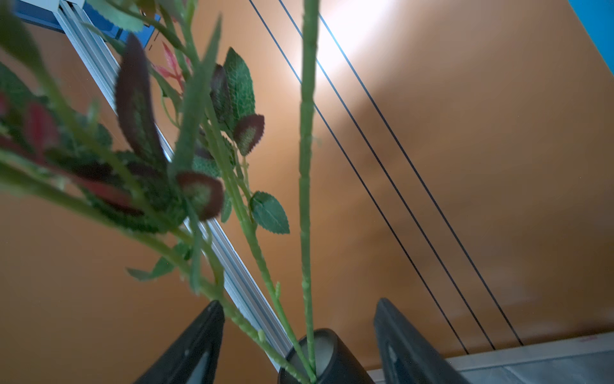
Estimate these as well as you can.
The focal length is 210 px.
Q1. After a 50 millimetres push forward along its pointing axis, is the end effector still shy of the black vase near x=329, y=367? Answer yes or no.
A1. No.

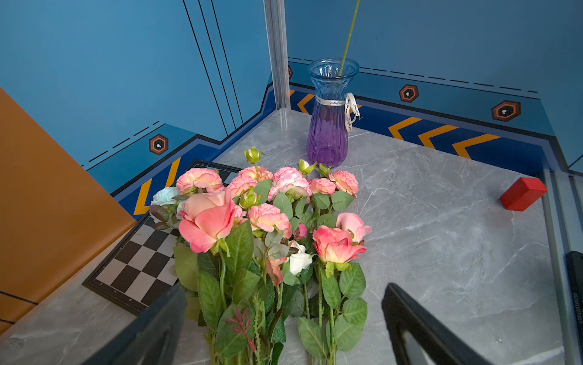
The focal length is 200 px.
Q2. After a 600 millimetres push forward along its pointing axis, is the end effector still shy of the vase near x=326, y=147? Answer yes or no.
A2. No.

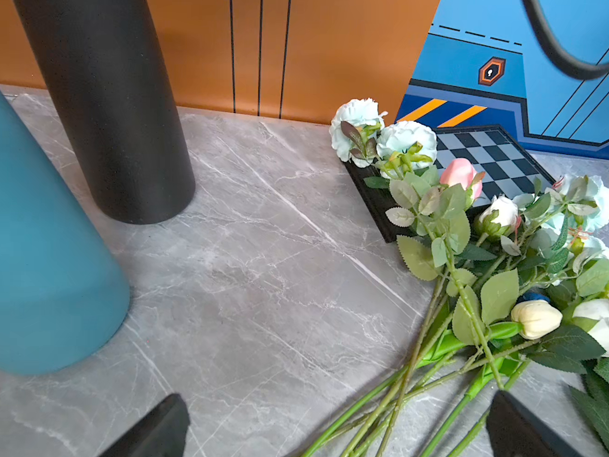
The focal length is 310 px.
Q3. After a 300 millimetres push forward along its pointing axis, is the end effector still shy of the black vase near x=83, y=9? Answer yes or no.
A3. No.

